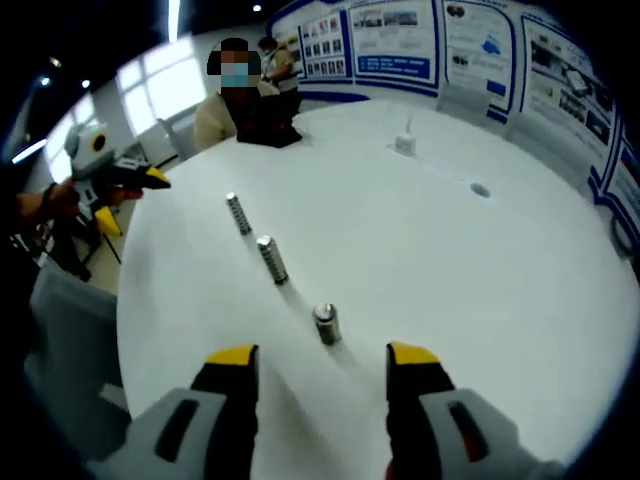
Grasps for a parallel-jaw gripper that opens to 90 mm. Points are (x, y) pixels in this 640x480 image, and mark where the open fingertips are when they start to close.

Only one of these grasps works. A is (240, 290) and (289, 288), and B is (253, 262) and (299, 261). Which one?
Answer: B

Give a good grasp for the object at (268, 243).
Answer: [[257, 271], [292, 255]]

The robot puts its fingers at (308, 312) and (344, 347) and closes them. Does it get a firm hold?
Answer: Yes

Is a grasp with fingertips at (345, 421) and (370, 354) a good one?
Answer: No

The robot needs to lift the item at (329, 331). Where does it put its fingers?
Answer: [[315, 358], [337, 298]]

